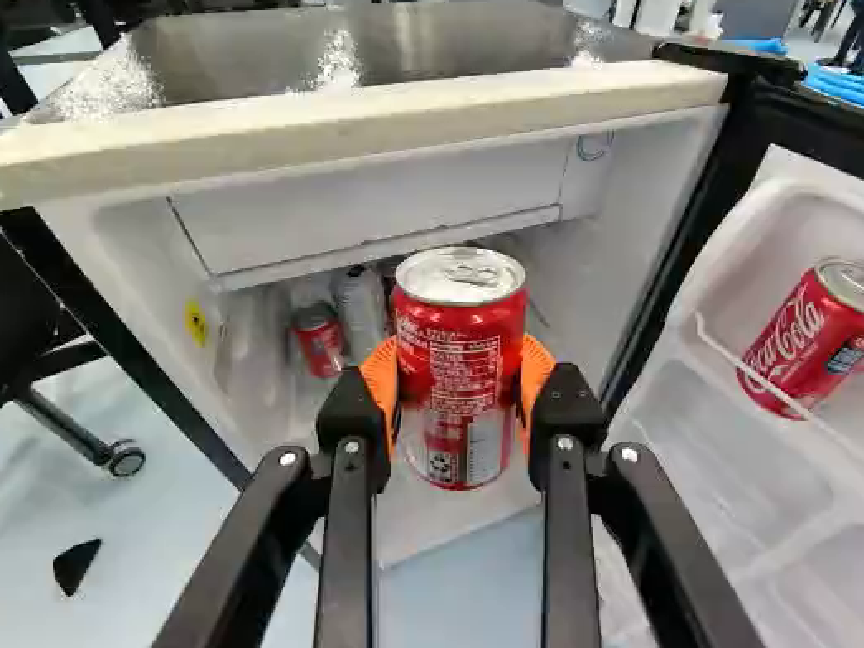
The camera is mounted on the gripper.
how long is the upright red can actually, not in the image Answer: 10.9 cm
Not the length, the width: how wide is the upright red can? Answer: 4.9 cm
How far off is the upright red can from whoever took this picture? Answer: 14.4 cm
